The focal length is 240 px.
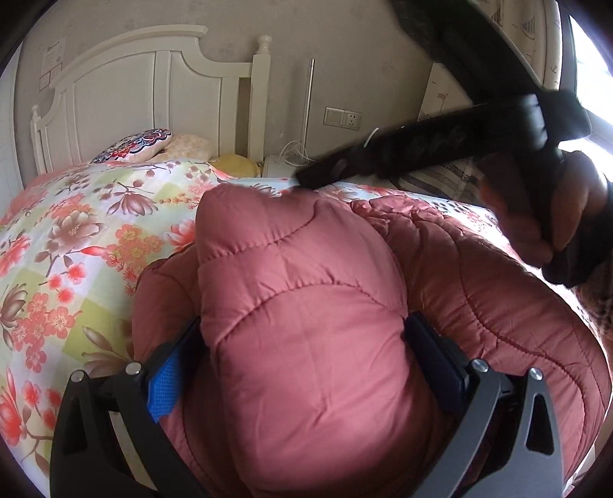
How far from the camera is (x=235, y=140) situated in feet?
3.040

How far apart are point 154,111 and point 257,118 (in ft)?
1.628

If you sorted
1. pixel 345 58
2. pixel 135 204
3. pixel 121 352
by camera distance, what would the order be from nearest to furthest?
pixel 121 352
pixel 135 204
pixel 345 58

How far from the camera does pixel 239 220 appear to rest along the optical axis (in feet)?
0.297

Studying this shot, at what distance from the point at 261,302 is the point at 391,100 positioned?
1198 millimetres

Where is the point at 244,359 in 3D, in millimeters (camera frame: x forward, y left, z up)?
(67, 19, -33)

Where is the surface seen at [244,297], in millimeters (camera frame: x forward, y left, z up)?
(77, 20, -15)

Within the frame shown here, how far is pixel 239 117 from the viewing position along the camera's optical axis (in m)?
0.874

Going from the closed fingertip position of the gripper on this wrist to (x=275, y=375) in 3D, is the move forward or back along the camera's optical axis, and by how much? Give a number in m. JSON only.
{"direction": "back", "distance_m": 0.065}

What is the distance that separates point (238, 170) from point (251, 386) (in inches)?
34.41

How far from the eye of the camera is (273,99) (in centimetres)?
86.3

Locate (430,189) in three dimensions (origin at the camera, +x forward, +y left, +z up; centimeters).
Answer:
(82.9, -50.6, 25.4)

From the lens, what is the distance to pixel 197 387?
81 millimetres

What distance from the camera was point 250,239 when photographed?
8.8 centimetres

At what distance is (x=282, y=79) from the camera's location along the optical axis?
31.97 inches

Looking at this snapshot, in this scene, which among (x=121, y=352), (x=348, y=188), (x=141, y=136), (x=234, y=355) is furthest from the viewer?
(x=141, y=136)

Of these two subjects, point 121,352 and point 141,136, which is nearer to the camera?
point 121,352

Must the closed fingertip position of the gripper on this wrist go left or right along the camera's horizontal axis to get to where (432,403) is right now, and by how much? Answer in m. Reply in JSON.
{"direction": "right", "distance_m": 0.051}

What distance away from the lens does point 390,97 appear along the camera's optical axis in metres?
0.900

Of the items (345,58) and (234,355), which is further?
(345,58)

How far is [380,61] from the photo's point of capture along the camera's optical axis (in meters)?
0.780

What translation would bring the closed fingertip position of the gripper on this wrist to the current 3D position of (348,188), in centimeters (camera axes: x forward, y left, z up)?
(28.3, -7.9, 15.2)

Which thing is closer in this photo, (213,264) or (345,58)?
(213,264)

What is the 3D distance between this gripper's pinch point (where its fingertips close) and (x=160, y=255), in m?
0.180

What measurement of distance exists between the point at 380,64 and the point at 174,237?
3.686ft

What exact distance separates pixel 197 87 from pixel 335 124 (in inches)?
25.45

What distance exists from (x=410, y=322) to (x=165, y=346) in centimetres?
10.7
